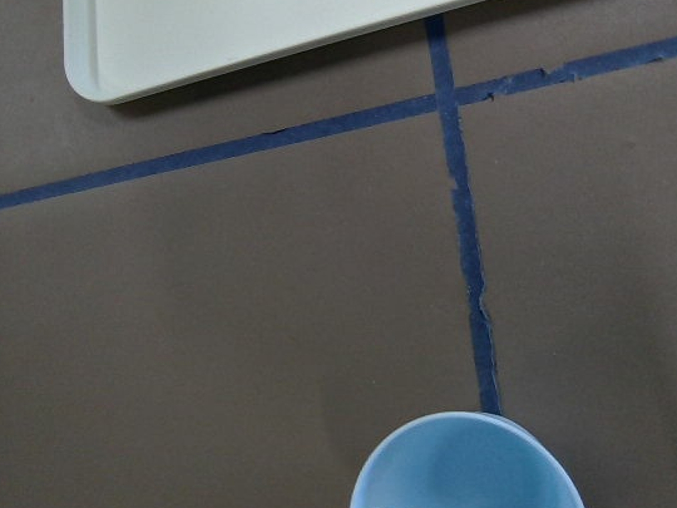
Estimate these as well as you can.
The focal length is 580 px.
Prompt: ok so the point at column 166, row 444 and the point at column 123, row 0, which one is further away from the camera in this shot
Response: point at column 123, row 0

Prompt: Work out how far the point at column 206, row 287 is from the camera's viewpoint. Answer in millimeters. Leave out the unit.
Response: 323

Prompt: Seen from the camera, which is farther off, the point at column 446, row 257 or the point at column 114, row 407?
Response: point at column 114, row 407

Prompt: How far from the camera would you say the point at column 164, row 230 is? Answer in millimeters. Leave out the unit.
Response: 336

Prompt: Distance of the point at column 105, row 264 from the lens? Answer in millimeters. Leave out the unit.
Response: 346

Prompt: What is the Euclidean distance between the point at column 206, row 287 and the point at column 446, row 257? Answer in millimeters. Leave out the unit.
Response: 133

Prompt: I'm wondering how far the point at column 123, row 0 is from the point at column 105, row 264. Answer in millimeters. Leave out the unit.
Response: 168

